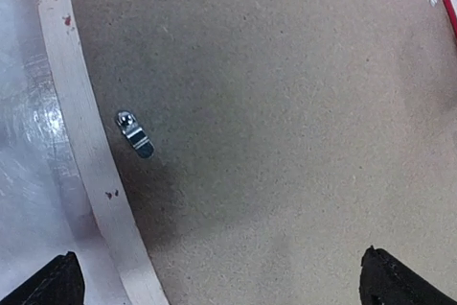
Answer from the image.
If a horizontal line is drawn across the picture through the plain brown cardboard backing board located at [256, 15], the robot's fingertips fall below it.
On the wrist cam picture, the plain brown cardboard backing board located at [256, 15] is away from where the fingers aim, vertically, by 5.4 cm up.
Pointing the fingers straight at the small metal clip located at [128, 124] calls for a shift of 3.9 cm to the left and 1.7 cm up.
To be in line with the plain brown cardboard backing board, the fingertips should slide 2.1 cm to the right.
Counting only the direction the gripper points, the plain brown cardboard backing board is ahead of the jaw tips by 11.6 cm.
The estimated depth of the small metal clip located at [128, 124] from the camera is 14.5 cm.
